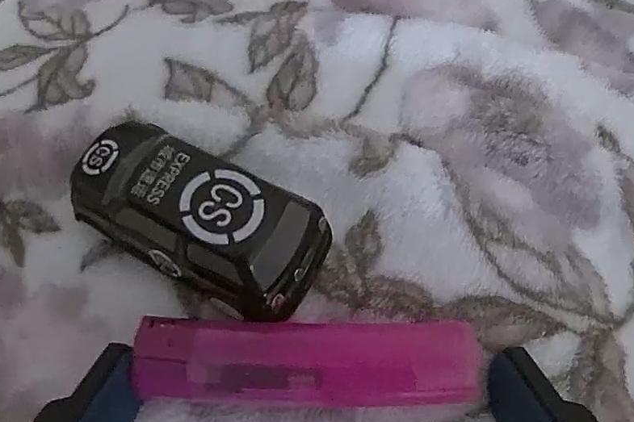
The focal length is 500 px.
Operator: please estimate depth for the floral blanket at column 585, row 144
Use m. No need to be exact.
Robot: 0.14 m
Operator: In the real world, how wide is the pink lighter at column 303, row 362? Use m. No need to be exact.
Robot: 0.02 m
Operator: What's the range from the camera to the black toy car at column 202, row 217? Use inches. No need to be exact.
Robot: 4 in
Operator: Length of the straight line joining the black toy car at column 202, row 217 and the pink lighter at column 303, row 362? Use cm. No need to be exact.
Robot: 4 cm
